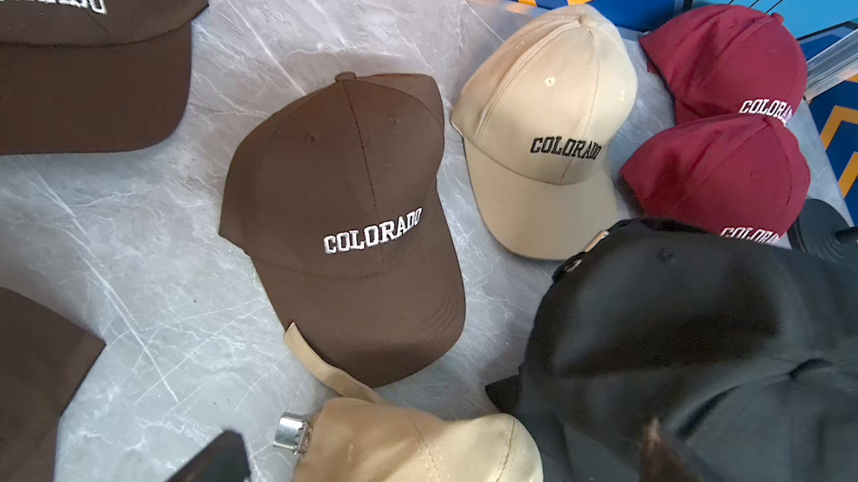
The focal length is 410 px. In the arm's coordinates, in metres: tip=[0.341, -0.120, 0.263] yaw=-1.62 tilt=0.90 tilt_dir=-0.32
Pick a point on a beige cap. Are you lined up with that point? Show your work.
Beige cap: at (546, 101)
Spot straight below the gripper: (348, 417)
Offset right in the picture ≈ 0.153 m
Offset up in the picture ≈ 0.247 m
Picture right, in the arm's axes = (cos(yaw), sin(yaw)) = (cos(-1.62), sin(-1.62)) = (-0.049, -0.999)
Picture up, in the arm's axes = (-sin(yaw), cos(yaw)) = (0.999, -0.049)
Move = offset right × picture right + offset up × picture up = 0.153 × (-0.049, -0.999) + 0.247 × (0.999, -0.049) = (0.239, -0.165) m
New position = tip + move = (0.341, -0.120) + (0.239, -0.165) = (0.580, -0.285) m
Length of the move = √(0.239² + (-0.165)²) = 0.290 m
Lined up (within 0.02 m)? 0.290 ≥ 0.02, so no
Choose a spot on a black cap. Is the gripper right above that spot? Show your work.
Black cap: at (717, 335)
Spot straight below the gripper: (348, 417)
Offset right in the picture ≈ 0.152 m
Offset up in the picture ≈ 0.037 m
Picture right, in the arm's axes = (cos(yaw), sin(yaw)) = (cos(-1.62), sin(-1.62)) = (-0.049, -0.999)
Picture up, in the arm's axes = (-sin(yaw), cos(yaw)) = (0.999, -0.049)
Move = offset right × picture right + offset up × picture up = 0.152 × (-0.049, -0.999) + 0.037 × (0.999, -0.049) = (0.030, -0.154) m
New position = tip + move = (0.341, -0.120) + (0.030, -0.154) = (0.371, -0.274) m
Length of the move = √(0.030² + (-0.154)²) = 0.157 m
Lined up (within 0.02 m)? 0.157 ≥ 0.02, so no
